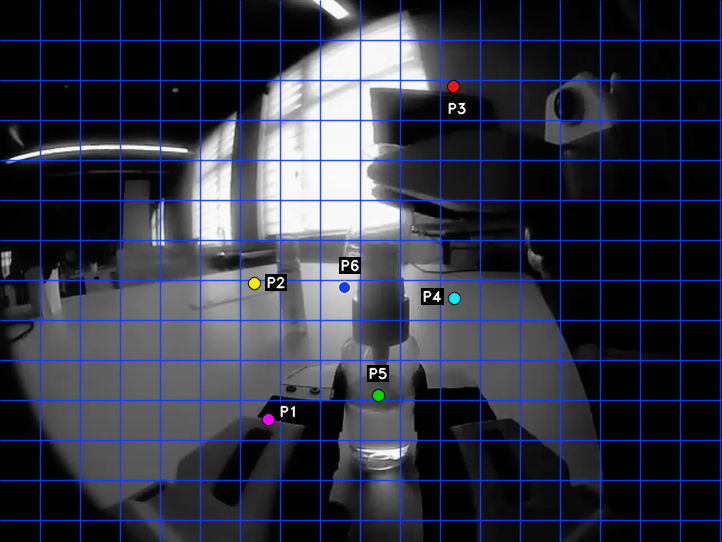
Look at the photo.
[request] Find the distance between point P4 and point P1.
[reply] About 39.1cm.
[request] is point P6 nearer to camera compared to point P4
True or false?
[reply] False.
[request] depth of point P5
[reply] About 8.3cm.
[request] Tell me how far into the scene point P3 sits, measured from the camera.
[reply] About 103.3cm.
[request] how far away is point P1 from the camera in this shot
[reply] About 6.0cm.
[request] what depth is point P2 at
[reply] About 66.6cm.
